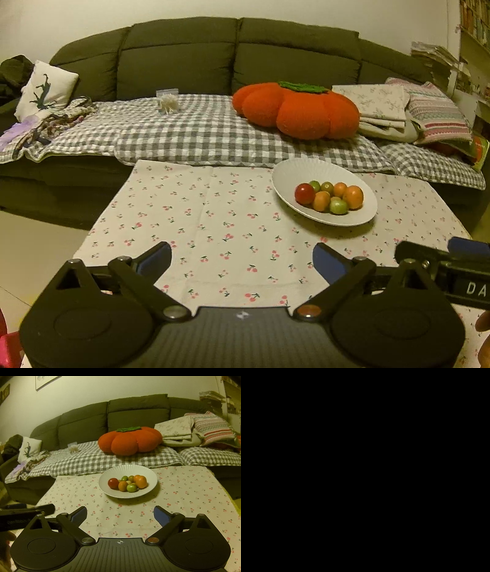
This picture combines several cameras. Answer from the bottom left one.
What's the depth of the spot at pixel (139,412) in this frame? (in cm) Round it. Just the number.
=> 86
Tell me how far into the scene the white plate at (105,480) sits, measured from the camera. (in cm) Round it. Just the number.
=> 43
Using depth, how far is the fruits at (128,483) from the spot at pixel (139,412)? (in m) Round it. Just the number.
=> 0.78
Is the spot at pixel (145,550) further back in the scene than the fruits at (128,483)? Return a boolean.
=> false
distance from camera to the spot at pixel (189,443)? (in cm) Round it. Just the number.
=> 56
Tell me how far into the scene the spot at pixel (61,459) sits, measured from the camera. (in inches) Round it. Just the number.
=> 27
